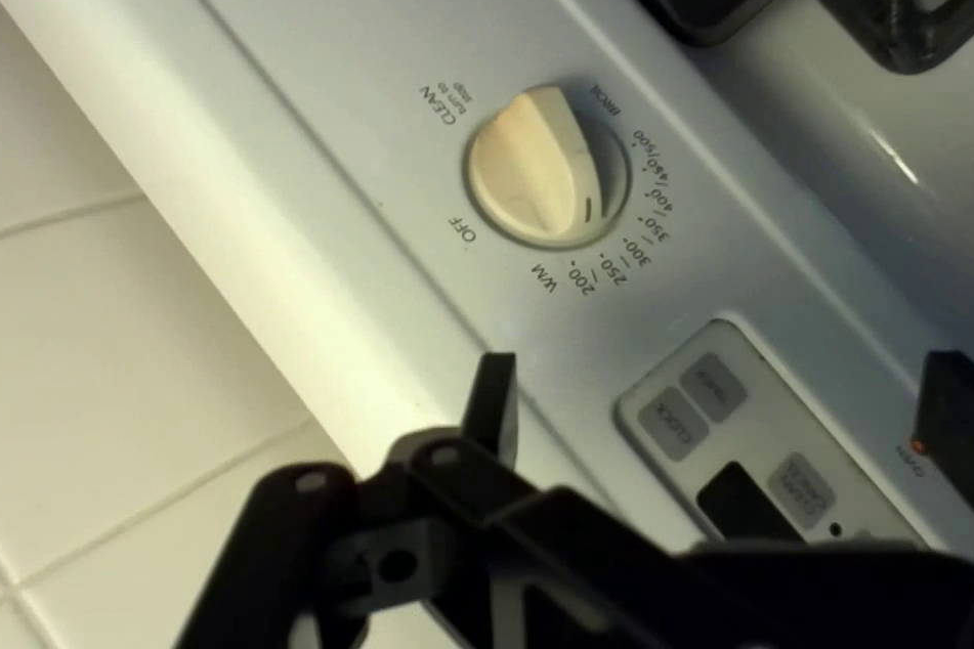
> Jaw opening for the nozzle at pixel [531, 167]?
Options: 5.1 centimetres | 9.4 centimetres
5.1 centimetres
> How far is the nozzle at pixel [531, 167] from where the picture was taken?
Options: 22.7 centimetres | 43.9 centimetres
22.7 centimetres
